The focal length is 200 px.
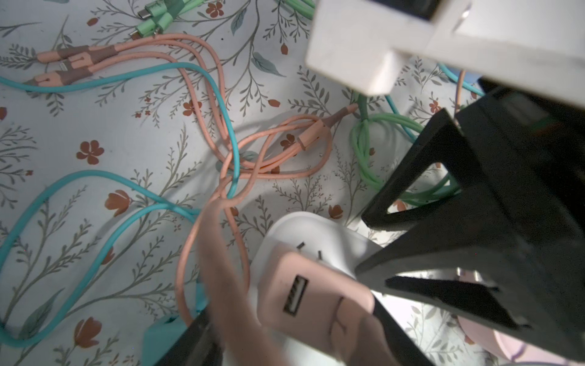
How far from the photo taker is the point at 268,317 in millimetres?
71

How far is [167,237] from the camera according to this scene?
14.1 cm

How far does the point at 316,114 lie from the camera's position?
0.572ft

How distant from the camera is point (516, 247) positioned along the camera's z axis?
0.177ft

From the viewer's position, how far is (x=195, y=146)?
15.5 centimetres

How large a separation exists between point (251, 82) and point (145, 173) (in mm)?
104

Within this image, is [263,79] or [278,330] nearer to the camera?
[278,330]

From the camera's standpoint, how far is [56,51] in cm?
14.9

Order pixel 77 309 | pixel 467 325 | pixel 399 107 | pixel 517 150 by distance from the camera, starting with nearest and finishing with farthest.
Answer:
pixel 517 150 → pixel 77 309 → pixel 467 325 → pixel 399 107

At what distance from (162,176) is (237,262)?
7.9 cm

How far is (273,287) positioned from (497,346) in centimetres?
16.0

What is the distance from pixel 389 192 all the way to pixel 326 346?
0.290ft

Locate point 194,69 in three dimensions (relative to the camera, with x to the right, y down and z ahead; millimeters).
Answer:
(-75, -80, 156)

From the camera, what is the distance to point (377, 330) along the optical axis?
0.061m

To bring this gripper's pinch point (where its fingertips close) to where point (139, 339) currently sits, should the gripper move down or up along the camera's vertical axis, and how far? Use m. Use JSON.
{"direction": "down", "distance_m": 0.040}

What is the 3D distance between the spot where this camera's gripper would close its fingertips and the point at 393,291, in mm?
57

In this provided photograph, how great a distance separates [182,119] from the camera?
0.157m

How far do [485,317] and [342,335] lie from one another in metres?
0.068

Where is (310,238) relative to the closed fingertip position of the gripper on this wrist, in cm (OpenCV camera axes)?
(1.2, -1.9, 2.9)

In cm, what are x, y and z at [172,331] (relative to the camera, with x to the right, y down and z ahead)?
(-6.5, 7.5, 11.1)

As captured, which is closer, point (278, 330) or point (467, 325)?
point (278, 330)

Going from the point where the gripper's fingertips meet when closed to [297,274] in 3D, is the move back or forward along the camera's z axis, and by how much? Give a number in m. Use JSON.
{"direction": "back", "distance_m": 0.019}

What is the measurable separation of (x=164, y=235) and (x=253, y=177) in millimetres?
74

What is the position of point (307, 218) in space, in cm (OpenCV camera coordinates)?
(0.9, 2.1, 12.6)

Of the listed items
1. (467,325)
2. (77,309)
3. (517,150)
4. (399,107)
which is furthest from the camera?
(399,107)

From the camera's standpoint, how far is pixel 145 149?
0.491 ft

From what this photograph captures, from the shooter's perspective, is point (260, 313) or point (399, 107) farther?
point (399, 107)
